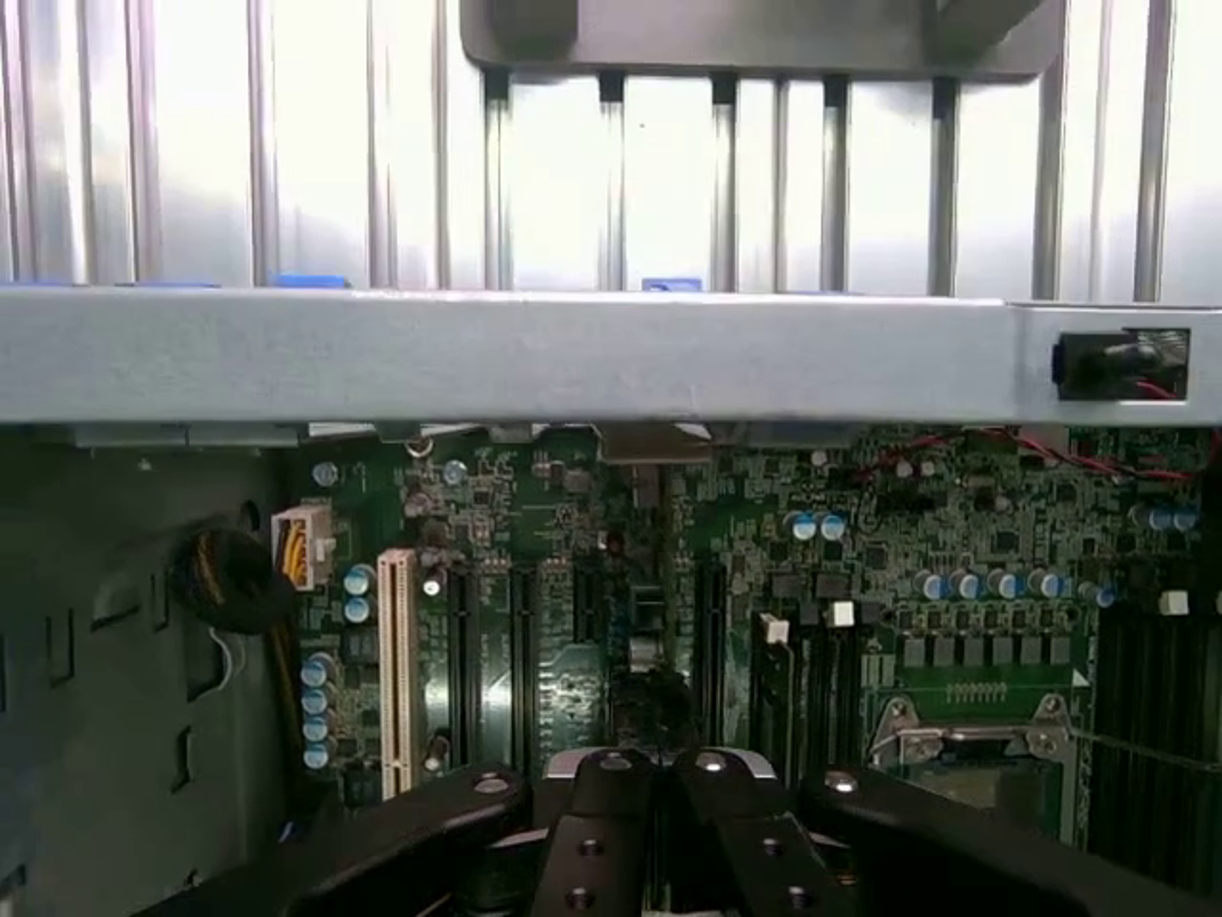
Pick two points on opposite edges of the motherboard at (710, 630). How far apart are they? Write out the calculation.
Physical span ≈ 27.3 cm
Edges: (298, 624), (1096, 636)
Span in pixels = √((1096 − 298)² + (636 − 624)²) = 798 px
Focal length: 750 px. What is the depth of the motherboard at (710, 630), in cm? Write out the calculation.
Distance = focal length × physical span / span in pixels = 750 × 27.3 / 798 = 25.7 cm
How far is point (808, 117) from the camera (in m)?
0.264
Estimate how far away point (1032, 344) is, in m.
0.101
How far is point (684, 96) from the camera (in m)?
0.261
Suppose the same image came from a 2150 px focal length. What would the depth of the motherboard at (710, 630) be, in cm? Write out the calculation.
Distance = focal length × physical span / span in pixels = 2150 × 27.3 / 798 = 73.6 cm
